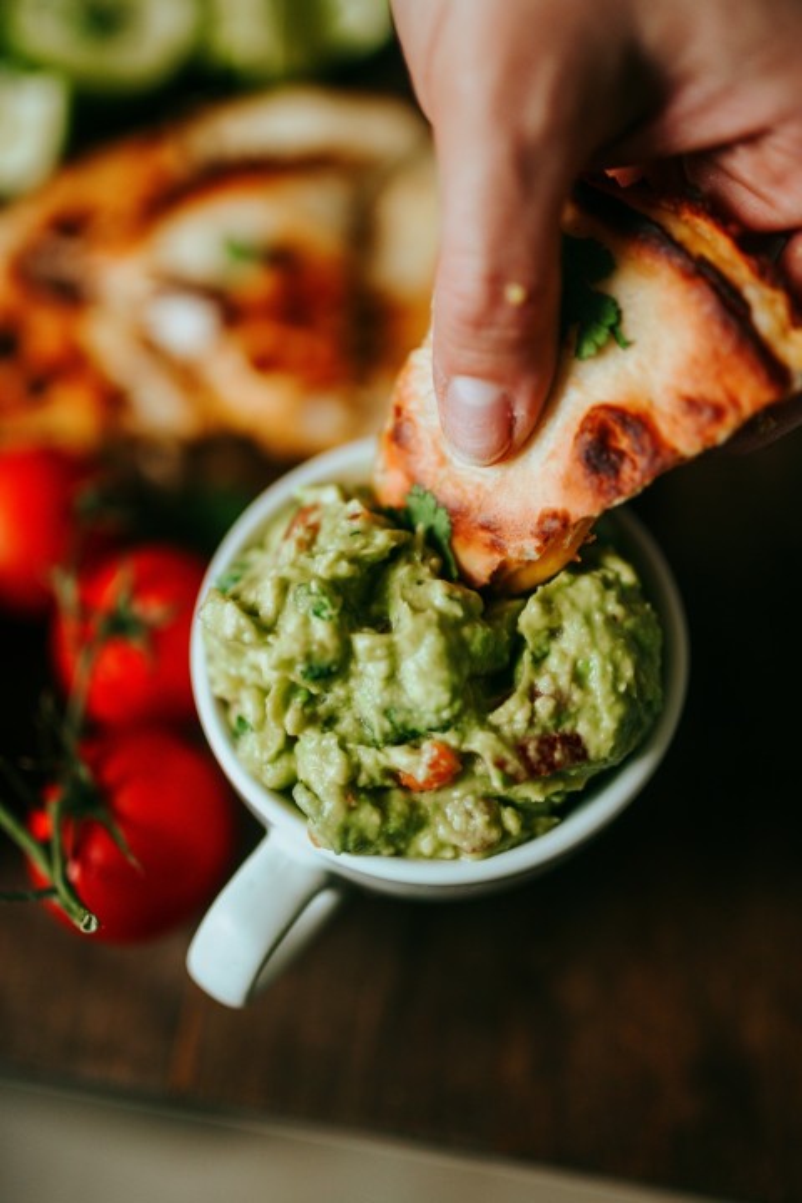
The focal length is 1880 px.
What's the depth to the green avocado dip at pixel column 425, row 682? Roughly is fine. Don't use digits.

thirty-one centimetres

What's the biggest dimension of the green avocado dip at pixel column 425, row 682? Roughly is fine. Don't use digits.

eight centimetres

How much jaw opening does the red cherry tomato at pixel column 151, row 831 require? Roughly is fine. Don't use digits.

four centimetres

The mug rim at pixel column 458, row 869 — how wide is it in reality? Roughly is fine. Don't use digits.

nine centimetres

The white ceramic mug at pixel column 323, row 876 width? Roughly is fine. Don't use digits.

seven centimetres

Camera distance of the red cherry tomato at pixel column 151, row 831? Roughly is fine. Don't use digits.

thirty-eight centimetres

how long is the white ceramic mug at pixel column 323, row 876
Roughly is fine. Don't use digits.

eleven centimetres

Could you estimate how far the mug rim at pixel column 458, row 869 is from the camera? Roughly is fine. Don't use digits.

thirty-two centimetres

